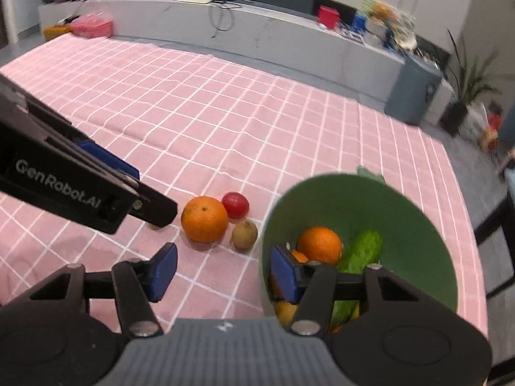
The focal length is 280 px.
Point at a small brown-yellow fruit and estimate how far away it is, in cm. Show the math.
Position in the image: (244, 234)
Edges: (245, 219), (245, 249)
Span in the image = 249 - 219 = 30 px
Real span ≈ 3.0 cm
Distance from the camera = focal length · real span / span in the image = 280 · 3.0 / 30 = 28.0 cm
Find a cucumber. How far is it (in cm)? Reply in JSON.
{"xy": [365, 250], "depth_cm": 23.2}
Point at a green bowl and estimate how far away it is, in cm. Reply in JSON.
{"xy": [349, 204], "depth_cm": 26.1}
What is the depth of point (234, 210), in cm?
29.0
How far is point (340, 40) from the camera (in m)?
1.362
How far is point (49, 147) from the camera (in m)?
0.076
